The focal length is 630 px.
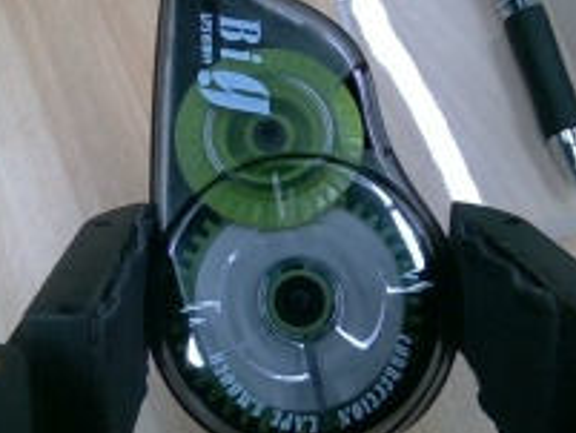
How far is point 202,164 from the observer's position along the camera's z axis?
92 millimetres

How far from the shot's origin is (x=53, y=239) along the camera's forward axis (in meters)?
0.16

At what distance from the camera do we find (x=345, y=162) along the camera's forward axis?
91 millimetres

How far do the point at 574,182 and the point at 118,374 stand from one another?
5.54 inches

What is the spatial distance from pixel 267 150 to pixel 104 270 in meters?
0.03

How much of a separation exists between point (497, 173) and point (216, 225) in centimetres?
11.2

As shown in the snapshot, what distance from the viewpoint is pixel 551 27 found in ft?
0.63

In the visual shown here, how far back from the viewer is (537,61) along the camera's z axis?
0.578ft

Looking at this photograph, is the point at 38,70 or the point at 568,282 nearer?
the point at 568,282

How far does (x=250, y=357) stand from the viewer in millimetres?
86

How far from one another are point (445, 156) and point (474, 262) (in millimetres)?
94

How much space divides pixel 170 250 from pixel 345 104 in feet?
0.11

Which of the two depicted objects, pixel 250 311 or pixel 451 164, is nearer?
pixel 250 311

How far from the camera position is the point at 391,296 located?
8.8 cm

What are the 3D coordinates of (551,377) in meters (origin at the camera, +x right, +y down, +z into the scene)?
(0.029, 0.018, 0.072)

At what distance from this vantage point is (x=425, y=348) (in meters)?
0.09

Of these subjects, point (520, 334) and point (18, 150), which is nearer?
point (520, 334)

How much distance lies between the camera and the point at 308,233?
0.09 meters

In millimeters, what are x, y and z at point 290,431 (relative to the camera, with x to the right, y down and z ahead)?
(0, 29, 85)

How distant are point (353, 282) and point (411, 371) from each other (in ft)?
0.05

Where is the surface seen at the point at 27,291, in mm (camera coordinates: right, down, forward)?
(-69, 20, 160)
